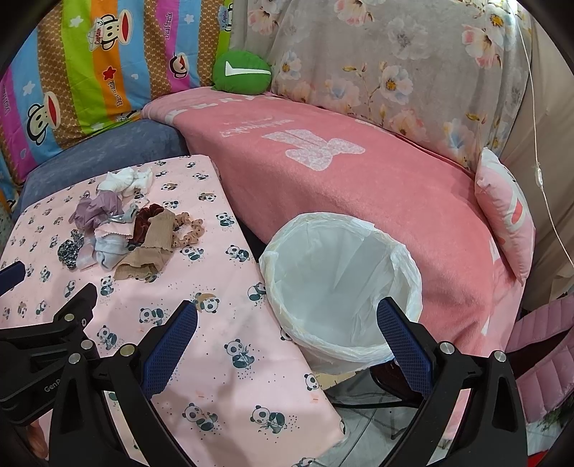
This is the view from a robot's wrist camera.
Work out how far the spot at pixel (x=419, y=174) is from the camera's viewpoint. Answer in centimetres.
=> 55.1
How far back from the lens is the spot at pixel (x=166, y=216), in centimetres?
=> 29.1
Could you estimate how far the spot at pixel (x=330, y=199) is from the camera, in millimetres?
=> 418
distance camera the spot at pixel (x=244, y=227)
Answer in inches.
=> 25.1
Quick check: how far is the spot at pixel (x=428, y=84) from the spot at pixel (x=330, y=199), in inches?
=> 28.7
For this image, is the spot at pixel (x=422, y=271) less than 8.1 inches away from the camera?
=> no
